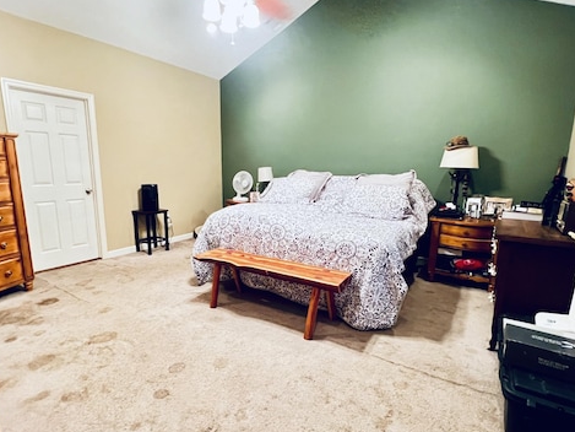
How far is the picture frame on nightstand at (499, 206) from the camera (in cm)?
328.3
